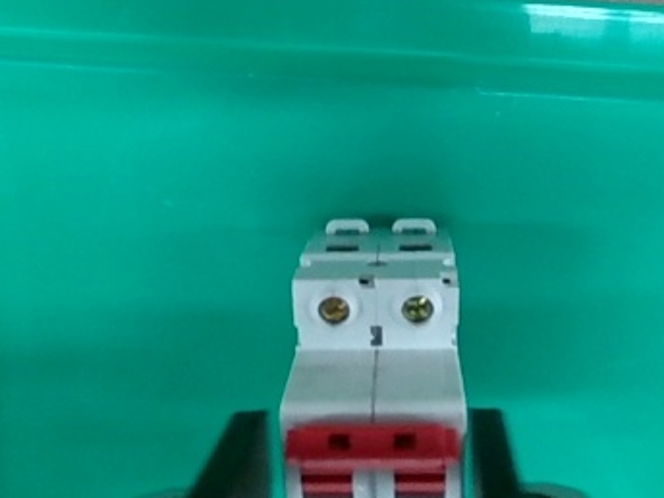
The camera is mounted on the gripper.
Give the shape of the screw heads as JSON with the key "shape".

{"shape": "round"}

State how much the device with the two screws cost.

Can't tell from the photo.

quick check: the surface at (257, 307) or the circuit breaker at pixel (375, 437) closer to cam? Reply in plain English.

The circuit breaker at pixel (375, 437) is closer.

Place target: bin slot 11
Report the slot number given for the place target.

Slot 11

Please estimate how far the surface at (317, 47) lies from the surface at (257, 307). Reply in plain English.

8.2 centimeters

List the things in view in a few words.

White and red circuit breaker, green surface, dark gripper fingers.

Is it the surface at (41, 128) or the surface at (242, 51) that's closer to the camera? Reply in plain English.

The surface at (242, 51), I think.

